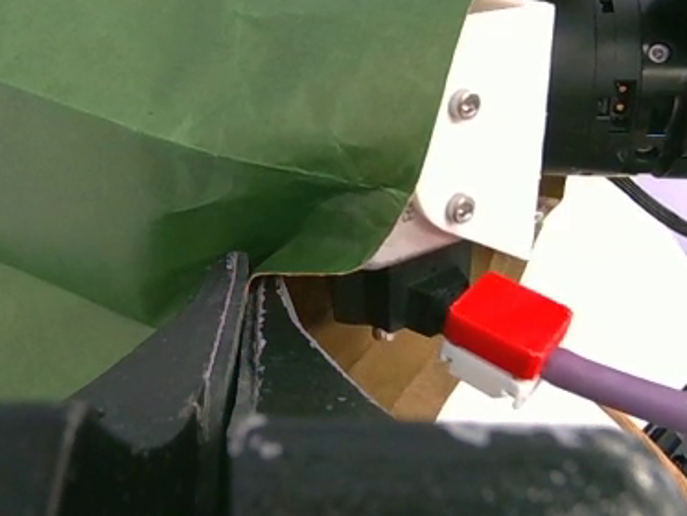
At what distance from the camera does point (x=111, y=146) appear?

13.6 cm

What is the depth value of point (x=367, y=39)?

12.8 cm

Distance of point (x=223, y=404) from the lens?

8.2 cm

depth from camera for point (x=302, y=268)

13.1 cm

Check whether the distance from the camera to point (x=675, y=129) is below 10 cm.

no

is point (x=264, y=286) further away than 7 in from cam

no

